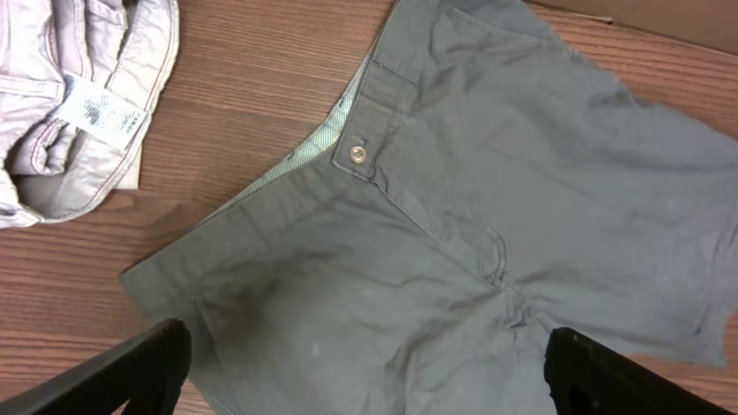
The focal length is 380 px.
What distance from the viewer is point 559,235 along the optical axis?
0.397m

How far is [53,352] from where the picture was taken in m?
0.310

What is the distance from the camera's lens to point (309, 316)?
0.349m

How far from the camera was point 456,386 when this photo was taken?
37.8 centimetres

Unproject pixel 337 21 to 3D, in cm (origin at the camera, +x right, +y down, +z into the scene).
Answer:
(-3.1, -17.6, 35.0)

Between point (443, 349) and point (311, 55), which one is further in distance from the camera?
point (443, 349)

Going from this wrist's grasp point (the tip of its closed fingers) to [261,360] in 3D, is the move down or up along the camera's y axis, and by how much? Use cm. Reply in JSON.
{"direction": "down", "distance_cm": 10.5}

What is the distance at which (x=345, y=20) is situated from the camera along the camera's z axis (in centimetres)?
35.2

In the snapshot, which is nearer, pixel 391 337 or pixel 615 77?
pixel 391 337

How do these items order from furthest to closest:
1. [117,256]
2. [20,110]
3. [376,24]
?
[376,24] → [117,256] → [20,110]

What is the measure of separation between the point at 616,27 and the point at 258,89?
388 millimetres

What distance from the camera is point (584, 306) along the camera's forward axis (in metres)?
0.404

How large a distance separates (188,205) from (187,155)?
0.045m

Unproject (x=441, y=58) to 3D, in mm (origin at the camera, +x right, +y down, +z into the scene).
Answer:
(70, -149, 370)

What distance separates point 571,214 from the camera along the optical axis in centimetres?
39.9

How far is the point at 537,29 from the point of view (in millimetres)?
388

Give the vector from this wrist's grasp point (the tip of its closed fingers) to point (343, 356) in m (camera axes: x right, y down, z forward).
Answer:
(-0.025, 0.107, 0.260)

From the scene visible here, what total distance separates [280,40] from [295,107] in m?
0.062

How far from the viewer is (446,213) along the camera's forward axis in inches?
14.69

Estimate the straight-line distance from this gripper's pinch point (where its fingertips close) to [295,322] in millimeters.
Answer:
270

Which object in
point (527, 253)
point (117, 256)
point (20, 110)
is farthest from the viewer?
point (527, 253)

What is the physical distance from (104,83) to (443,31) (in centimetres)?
30.2

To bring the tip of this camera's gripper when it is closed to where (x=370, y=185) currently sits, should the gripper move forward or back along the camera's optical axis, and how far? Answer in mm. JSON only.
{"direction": "forward", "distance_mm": 263}

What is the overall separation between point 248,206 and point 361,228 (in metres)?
0.105

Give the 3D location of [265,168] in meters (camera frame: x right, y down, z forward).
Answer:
(-0.095, -0.036, 0.340)

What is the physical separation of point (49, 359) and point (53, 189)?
145mm

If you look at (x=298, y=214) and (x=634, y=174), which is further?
(x=634, y=174)
